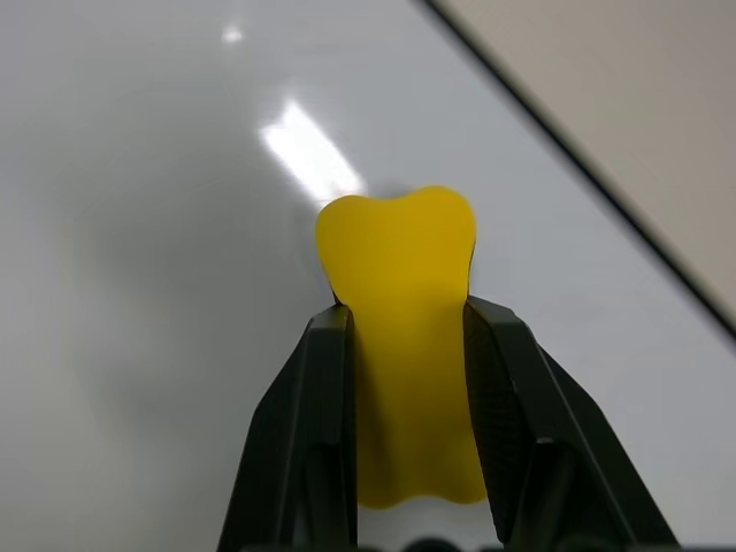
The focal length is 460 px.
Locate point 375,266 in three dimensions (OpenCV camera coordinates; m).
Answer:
(0.003, -0.002, 0.097)

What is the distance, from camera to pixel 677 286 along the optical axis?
0.127 metres

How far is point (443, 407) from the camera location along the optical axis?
0.091m

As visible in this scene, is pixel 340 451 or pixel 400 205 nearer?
pixel 340 451

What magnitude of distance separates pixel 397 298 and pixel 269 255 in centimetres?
3.7

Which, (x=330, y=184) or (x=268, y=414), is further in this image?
(x=330, y=184)

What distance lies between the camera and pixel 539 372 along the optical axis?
7.0 centimetres

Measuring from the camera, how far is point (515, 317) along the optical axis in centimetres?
8.2

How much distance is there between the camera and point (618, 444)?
0.063 m

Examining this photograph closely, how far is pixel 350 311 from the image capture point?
3.67 inches

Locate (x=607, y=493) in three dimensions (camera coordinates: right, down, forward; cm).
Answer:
(3.2, 2.8, 5.8)

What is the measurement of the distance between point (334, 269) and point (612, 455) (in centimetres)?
6.0

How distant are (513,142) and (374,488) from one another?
96 mm

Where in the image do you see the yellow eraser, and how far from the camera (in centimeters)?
(404, 345), 9.3 centimeters

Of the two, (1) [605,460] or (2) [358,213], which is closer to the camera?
(1) [605,460]

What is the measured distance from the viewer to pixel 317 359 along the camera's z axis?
7.3cm

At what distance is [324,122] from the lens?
0.394 ft
